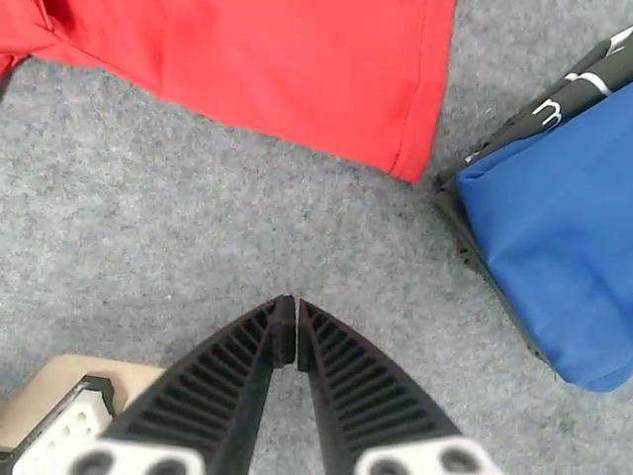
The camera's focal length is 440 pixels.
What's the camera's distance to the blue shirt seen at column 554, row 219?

24.4 cm

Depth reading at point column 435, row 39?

24.9 cm

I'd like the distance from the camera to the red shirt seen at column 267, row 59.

23.4 cm

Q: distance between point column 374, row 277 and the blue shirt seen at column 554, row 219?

10.4 cm

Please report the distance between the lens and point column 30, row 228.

22.9 cm

